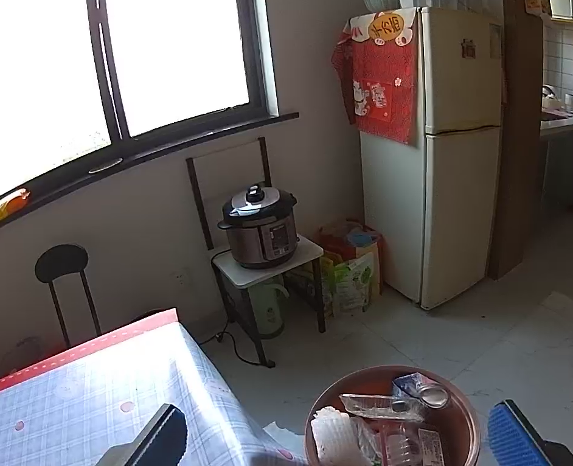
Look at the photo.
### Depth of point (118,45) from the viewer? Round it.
~1.4 m

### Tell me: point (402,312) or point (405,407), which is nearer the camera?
point (405,407)

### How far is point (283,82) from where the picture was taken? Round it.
~1.6 m

